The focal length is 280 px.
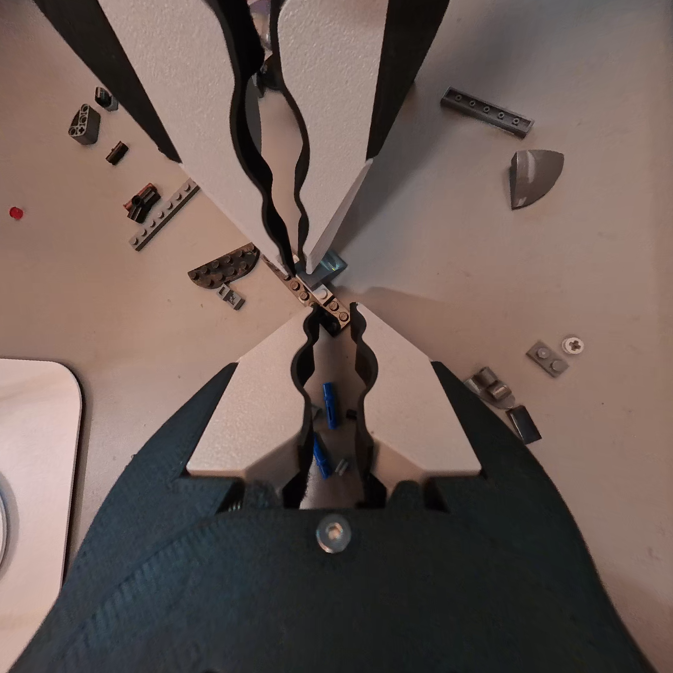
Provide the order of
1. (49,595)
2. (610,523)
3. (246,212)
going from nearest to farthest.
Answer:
(246,212) < (610,523) < (49,595)

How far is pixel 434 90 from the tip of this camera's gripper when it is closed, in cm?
13.2

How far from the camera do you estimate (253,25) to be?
3.11 inches

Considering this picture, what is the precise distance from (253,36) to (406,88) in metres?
0.046

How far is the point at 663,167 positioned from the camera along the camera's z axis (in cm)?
13.1

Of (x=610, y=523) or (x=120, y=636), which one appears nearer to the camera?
(x=120, y=636)

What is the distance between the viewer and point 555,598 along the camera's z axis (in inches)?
1.65

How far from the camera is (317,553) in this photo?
1.84 inches

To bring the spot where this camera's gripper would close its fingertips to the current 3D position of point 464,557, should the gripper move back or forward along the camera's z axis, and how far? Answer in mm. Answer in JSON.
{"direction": "back", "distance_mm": 105}

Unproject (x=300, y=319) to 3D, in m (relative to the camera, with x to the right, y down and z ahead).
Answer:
(-0.015, -0.007, 0.117)

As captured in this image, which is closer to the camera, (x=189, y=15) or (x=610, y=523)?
(x=189, y=15)

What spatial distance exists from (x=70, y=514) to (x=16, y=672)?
0.648ft

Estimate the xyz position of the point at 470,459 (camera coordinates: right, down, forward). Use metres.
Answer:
(0.031, 0.028, 0.065)

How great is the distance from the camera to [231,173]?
0.091 meters

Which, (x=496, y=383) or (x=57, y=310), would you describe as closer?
(x=496, y=383)

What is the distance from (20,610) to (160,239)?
0.247m

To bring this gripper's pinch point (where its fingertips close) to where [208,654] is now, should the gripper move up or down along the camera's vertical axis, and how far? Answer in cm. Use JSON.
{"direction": "down", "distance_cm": 5.8}

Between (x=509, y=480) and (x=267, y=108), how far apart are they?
0.727 feet

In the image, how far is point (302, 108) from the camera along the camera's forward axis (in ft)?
0.253

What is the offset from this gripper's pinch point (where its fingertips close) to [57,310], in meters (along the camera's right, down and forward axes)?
(-0.192, -0.002, 0.043)

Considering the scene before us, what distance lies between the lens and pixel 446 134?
152 millimetres

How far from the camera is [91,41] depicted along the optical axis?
65 millimetres

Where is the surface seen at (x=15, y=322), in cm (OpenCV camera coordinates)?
(-22.8, -1.0, 20.1)

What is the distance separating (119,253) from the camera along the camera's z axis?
0.188 meters

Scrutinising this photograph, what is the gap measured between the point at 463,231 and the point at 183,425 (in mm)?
150

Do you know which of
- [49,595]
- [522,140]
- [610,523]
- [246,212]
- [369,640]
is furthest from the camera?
[49,595]

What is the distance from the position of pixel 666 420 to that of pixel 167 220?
0.926 feet
